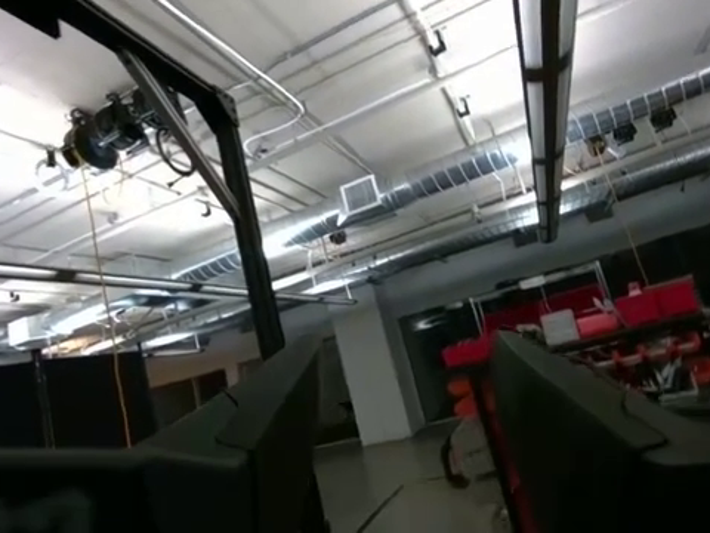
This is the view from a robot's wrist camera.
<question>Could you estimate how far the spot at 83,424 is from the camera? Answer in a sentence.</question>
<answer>The z-distance from the camera to the spot at 83,424 is 216.8 cm.</answer>
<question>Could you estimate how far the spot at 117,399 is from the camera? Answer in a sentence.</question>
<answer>The z-distance from the camera to the spot at 117,399 is 236.8 cm.</answer>
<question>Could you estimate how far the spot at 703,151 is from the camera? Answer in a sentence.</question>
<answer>The z-distance from the camera to the spot at 703,151 is 439.9 cm.</answer>
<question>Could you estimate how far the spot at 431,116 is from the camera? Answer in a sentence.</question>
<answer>The z-distance from the camera to the spot at 431,116 is 368.4 cm.</answer>
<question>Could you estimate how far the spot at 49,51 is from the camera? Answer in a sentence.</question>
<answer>The z-distance from the camera to the spot at 49,51 is 228.2 cm.</answer>
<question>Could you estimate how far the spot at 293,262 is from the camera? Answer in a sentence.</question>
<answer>The z-distance from the camera to the spot at 293,262 is 559.2 cm.</answer>
